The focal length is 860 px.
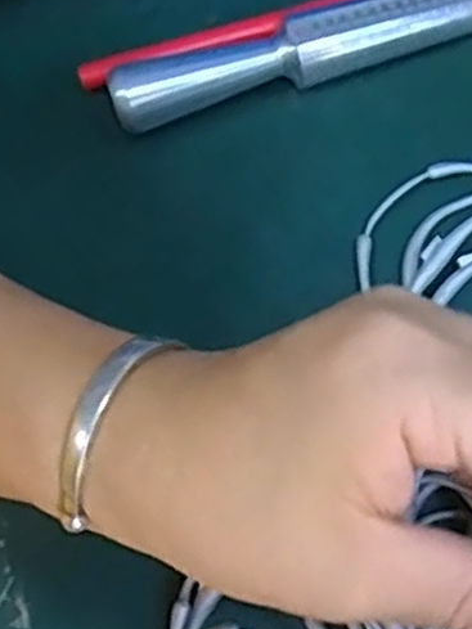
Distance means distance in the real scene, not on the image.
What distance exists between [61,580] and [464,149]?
18.9 centimetres

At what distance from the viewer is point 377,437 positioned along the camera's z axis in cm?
16.0

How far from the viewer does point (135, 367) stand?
0.649ft

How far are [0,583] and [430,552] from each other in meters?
0.149

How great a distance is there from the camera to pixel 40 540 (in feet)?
0.886

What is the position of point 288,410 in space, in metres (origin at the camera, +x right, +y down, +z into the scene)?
(0.010, 0.019, 0.165)

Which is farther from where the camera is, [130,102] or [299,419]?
[130,102]

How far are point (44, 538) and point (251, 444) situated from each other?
0.127 m

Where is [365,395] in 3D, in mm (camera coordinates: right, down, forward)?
(24, 15, 159)

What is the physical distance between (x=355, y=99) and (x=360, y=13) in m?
0.028

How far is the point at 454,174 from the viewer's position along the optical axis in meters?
0.279

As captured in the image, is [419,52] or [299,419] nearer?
[299,419]

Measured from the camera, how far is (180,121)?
0.292 m

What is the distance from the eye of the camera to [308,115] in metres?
0.291

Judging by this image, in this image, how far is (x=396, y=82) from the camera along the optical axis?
0.957 ft

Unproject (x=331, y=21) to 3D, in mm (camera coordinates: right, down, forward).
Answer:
(31, -94, 278)

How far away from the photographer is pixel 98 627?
270mm

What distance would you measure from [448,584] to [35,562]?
14.5 cm

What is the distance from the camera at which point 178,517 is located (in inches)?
6.95
